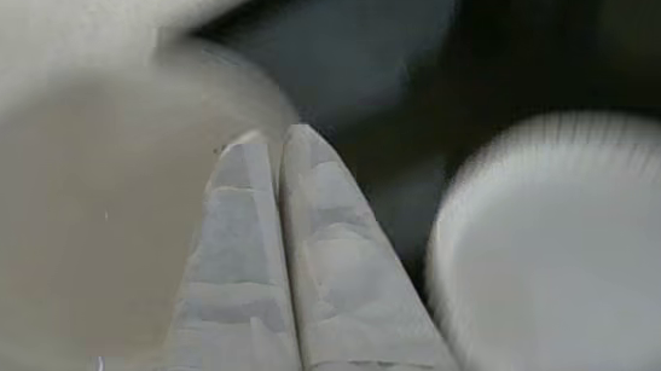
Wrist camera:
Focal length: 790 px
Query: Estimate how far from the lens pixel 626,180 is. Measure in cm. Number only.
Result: 28.0
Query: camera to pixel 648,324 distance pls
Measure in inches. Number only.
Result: 10.1
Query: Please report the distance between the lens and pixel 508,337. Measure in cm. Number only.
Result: 25.3
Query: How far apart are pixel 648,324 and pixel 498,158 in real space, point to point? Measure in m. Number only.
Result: 0.070
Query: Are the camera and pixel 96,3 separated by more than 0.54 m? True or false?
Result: false
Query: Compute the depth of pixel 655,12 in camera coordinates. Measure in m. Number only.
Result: 0.266
